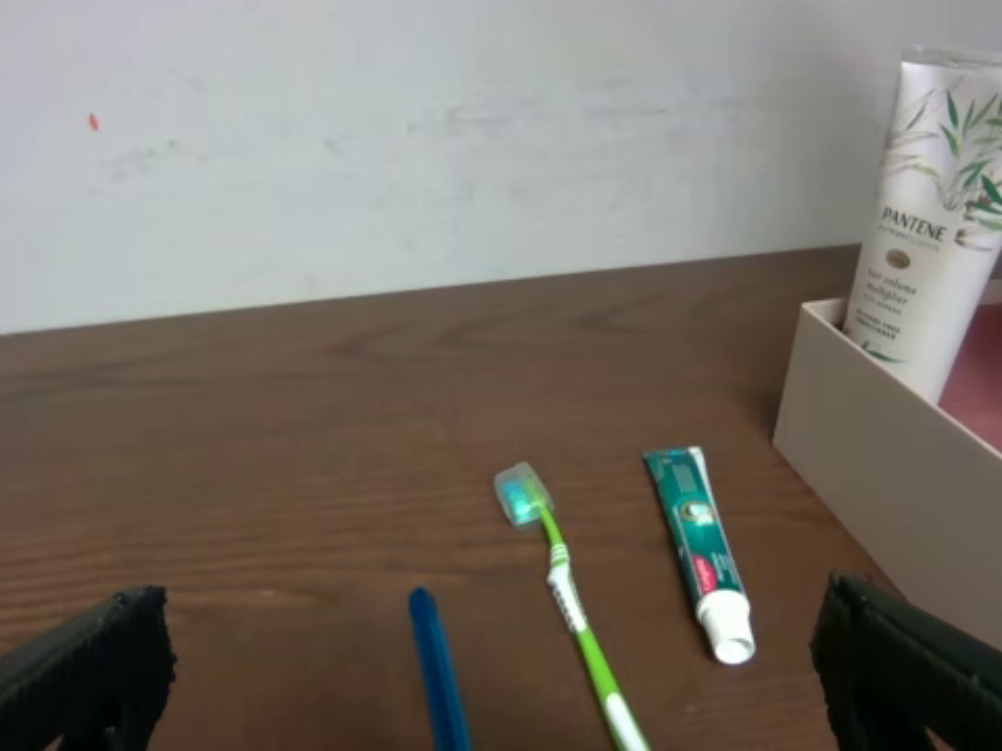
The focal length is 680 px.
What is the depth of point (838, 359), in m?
0.33
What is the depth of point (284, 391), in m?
0.49
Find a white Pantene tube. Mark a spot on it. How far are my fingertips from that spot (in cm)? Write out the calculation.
Where the fingertips would meet: pixel (473, 616), depth ≈ 9.5 cm
White Pantene tube: pixel (982, 101), depth ≈ 25.9 cm
Ahead = object depth − fingertip depth = 25.9 − 9.5 = 16.4 cm
Right of the fingertips ≈ 19.5 cm
Down from the fingertips ≈ -14.0 cm
Total distance = √(ahead² + right² + down²) = √(16.4² + 19.5² + (-14.0)²) = 29.1 cm
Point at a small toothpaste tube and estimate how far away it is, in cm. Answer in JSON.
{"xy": [675, 466], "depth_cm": 36.7}
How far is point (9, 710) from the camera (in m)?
0.06
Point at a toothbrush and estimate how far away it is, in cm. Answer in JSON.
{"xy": [522, 493], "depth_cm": 36.3}
